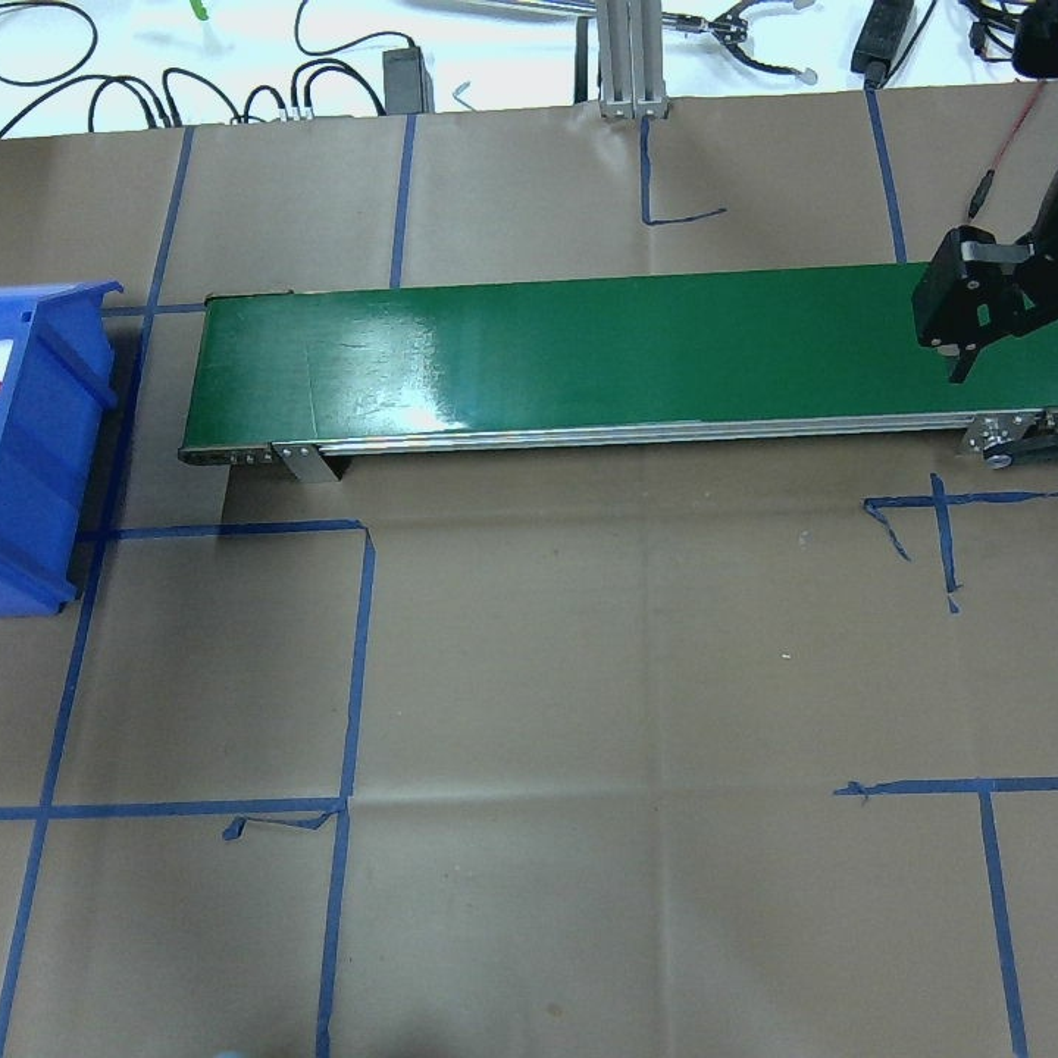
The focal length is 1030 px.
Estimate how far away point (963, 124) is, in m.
1.04
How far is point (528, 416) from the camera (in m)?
0.85
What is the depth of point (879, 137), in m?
1.04
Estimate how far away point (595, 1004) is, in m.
0.73
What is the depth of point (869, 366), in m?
0.86
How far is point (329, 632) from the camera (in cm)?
85.9
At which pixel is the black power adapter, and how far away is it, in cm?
(409, 90), 120.4 cm
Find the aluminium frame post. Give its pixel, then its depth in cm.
(629, 33), 97.4 cm
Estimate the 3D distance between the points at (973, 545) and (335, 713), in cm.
54.3
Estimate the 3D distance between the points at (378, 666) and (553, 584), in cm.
15.8
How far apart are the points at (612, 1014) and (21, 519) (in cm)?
59.4
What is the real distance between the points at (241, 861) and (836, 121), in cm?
88.3
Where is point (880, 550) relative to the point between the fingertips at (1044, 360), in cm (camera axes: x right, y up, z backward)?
-0.6, -10.6, -32.3
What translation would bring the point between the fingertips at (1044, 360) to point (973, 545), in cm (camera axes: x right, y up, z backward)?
7.1, -10.2, -32.3
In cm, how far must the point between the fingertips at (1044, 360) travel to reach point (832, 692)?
35.4
